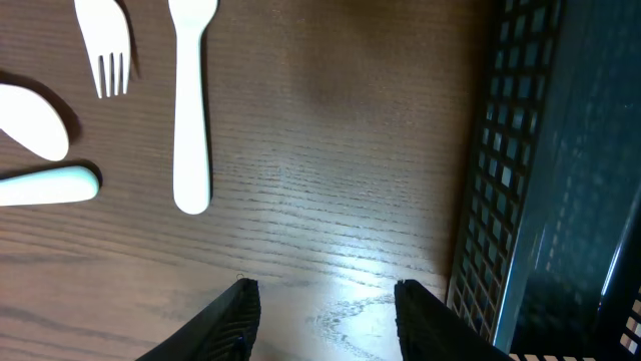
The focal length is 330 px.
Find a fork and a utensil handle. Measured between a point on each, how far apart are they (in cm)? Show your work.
Fork: at (108, 45), depth ≈ 17.6 cm
Utensil handle: at (190, 111), depth ≈ 18.4 cm
Difference in the image plane ≈ 5.5 cm
Depth difference = 18.4 − 17.6 = 0.8 cm
Total distance = √(difference in the image plane² + depth difference²) = √(5.5² + 0.8²) = 5.6 cm
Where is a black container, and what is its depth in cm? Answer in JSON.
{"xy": [542, 202], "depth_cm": 11.0}
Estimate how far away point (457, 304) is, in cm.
19.3
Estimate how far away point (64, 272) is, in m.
0.227
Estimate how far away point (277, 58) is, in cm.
17.9
